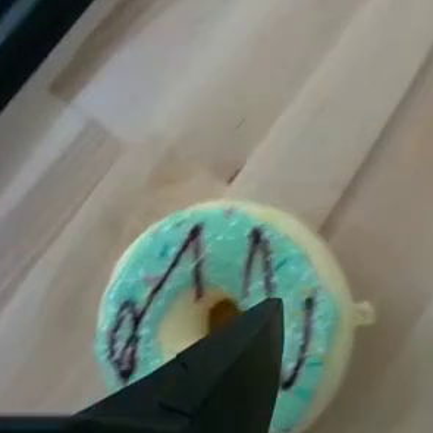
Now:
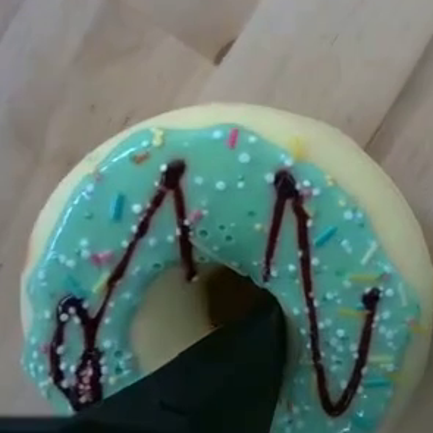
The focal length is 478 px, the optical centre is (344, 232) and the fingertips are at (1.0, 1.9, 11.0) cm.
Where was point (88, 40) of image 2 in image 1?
[155, 172]
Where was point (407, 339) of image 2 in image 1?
[333, 332]
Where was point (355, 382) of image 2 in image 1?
[300, 363]
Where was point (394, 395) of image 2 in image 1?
[325, 373]
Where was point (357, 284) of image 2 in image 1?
[300, 293]
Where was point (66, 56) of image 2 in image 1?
[142, 181]
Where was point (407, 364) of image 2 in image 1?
[334, 351]
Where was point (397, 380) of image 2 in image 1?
[327, 362]
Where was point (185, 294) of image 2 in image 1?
[195, 307]
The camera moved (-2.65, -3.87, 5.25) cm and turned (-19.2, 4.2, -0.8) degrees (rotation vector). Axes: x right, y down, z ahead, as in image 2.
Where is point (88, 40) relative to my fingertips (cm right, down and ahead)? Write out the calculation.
In image 1: (155, 172)
Lens distortion: small
Without the rotation = (155, 172) rotated by (19.2, -4.2, 0.8) degrees = (91, -14)
Disparity in y = -14 - 40 = -54 px
Pixels from centre = -14 - 232 = -246 px
Depth = (focal length * move down - pixels from centre * move ahead) / disparity = (478 * (-3.87) - (-246) * 5.25) / (-54) = (-1849.86 - (-1291.5)) / (-54) = -558.36 / (-54) = 10.3 cm
Right of the camera = (x - centre x) * depth / focal length = (88 - 344) * 10.3 / 478 = -5.5 cm
Down from the camera = (y - centre y) * depth / focal length = (40 - 232) * 10.3 / 478 = -4.1 cm
From the fingertips = (right, down, depth) - fingertips = (-5.5, -4.1, 10.3) - (1.0, 1.9, 11.0) = (-6.5, -6.0, -0.7) cm
Between the fingers? no
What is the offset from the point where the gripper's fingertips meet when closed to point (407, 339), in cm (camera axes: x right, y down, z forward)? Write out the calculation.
In image 1: (333, 332)
Lens distortion: small
Without the rotation = (333, 332) rotated by (19.2, -4.2, 0.8) degrees = (298, 170)
Disparity in y = 170 - 339 = -169 px
Pixels from centre = 170 - 232 = -62 px
Depth = (focal length * move down - pixels from centre * move ahead) / disparity = (478 * (-3.87) - (-62) * 5.25) / (-169) = (-1849.86 - (-325.5)) / (-169) = -1524.36 / (-169) = 9.0 cm
Right of the camera = (x - centre x) * depth / focal length = (407 - 344) * 9.0 / 478 = 1.2 cm
Down from the camera = (y - centre y) * depth / focal length = (339 - 232) * 9.0 / 478 = 2.0 cm
From the fingertips = (right, down, depth) - fingertips = (1.2, 2.0, 9.0) - (1.0, 1.9, 11.0) = (0.2, 0.1, -2.0) cm
Between the fingers? yes
